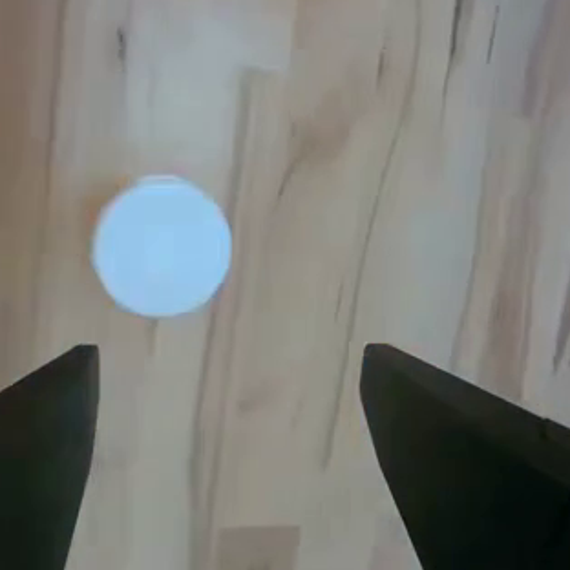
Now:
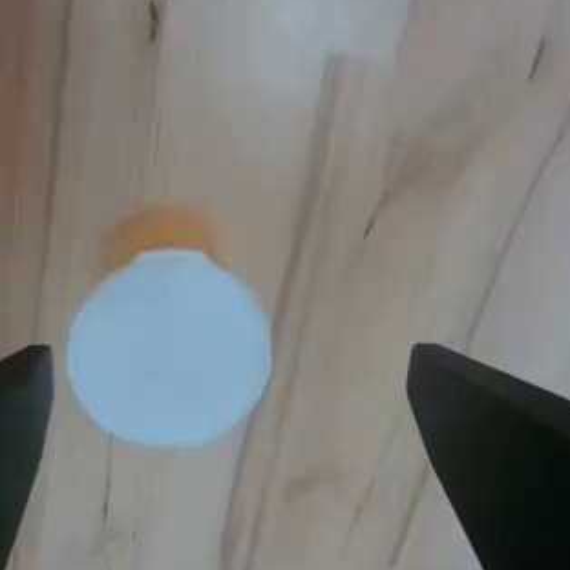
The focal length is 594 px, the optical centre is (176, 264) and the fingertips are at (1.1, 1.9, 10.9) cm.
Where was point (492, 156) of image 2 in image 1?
[358, 140]
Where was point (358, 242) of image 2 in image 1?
[274, 204]
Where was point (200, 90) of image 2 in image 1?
[155, 92]
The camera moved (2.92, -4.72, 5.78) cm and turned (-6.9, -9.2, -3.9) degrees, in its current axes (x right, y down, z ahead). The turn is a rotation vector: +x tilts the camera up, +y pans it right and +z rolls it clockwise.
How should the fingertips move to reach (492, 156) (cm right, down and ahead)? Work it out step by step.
Same point in image 1: (358, 140)
Lens distortion: small
Without the rotation = (358, 140) rotated by (6.9, 9.2, 3.9) degrees = (489, 69)
Parallax in y = 69 - 156 = -87 px
Pixels from centre = 69 - 264 = -195 px
Depth = (focal length * move down - pixels from centre * move ahead) / parallax = (594 * (-4.72) - (-195) * 5.78) / (-87) = (-2803.68 - (-1127.1)) / (-87) = -1676.58 / (-87) = 19.3 cm
Right of the camera = (x - centre x) * depth / focal length = (492 - 176) * 19.3 / 594 = 10.3 cm
Down from the camera = (y - centre y) * depth / focal length = (156 - 264) * 19.3 / 594 = -3.5 cm
Offset = (right, down, depth) - fingertips = (10.3, -3.5, 19.3) - (1.1, 1.9, 10.9) = (9.2, -5.4, 8.4) cm
Between the fingers? no
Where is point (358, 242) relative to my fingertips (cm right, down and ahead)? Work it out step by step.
Same point in image 1: (274, 204)
Lens distortion: small
Without the rotation = (274, 204) rotated by (6.9, 9.2, 3.9) degrees = (385, 137)
Parallax in y = 137 - 242 = -105 px
Pixels from centre = 137 - 264 = -127 px
Depth = (focal length * move down - pixels from centre * move ahead) / parallax = (594 * (-4.72) - (-127) * 5.78) / (-105) = (-2803.68 - (-734.06)) / (-105) = -2069.62 / (-105) = 19.7 cm
Right of the camera = (x - centre x) * depth / focal length = (358 - 176) * 19.7 / 594 = 6.0 cm
Down from the camera = (y - centre y) * depth / focal length = (242 - 264) * 19.7 / 594 = -0.7 cm
Offset = (right, down, depth) - fingertips = (6.0, -0.7, 19.7) - (1.1, 1.9, 10.9) = (4.9, -2.6, 8.8) cm
Between the fingers? no
